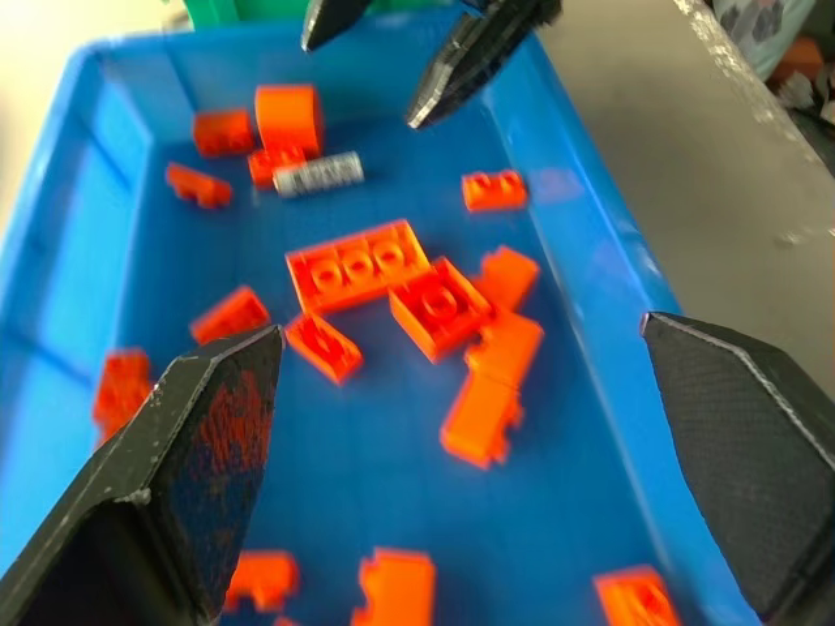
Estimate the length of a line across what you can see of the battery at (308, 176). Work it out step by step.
Physical span ≈ 4.6 cm
Opposite edges: (274, 184), (362, 165)
Span in pixels = √((362 − 274)² + (184 − 165)²) = 90 px
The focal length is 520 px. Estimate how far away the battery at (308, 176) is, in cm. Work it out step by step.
Distance from the camera = focal length × physical span / span in pixels = 520 × 4.6 / 90 = 26.6 cm
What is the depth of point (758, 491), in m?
0.07
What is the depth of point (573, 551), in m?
0.18
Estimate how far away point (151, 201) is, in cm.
27.1
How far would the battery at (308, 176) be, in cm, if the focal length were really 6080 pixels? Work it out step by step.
Distance from the camera = focal length × physical span / span in pixels = 6080 × 4.6 / 90 = 310.8 cm
